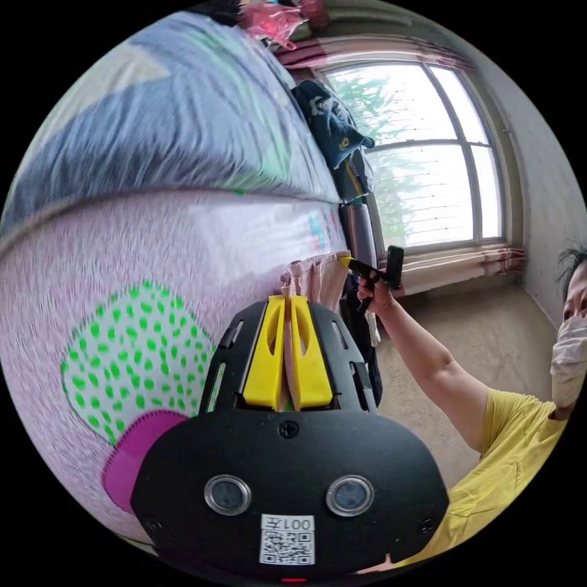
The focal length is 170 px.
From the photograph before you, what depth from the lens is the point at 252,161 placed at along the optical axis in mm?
138

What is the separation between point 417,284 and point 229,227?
5.900ft

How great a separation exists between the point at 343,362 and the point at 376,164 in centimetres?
204.3

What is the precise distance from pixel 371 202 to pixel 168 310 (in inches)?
73.87

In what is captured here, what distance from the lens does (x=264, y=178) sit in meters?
0.17

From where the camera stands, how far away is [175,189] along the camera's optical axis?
4.36 inches

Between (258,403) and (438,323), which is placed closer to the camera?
(258,403)

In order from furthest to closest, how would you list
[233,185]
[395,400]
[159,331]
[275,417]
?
[395,400], [233,185], [159,331], [275,417]

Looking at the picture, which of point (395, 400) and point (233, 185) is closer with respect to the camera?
point (233, 185)

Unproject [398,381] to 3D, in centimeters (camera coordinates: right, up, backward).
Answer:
(82.5, -66.2, -112.8)

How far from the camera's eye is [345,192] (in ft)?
3.11

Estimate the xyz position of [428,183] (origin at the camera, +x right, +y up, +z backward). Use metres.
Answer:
(1.405, 1.211, -1.229)

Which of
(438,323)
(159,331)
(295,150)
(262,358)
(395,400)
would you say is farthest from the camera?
(438,323)

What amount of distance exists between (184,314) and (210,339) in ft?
0.11

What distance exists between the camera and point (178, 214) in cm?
11.7

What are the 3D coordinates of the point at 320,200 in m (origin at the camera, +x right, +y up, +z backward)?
(0.104, 0.399, -0.634)

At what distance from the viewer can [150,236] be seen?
0.313ft

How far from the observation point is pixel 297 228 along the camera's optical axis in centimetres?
37.3

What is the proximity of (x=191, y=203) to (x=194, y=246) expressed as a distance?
4.3 centimetres

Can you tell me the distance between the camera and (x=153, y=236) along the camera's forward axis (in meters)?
0.10

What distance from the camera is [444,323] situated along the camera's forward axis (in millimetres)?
1321

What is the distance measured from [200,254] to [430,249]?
2.18 meters

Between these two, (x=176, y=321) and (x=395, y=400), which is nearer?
(x=176, y=321)
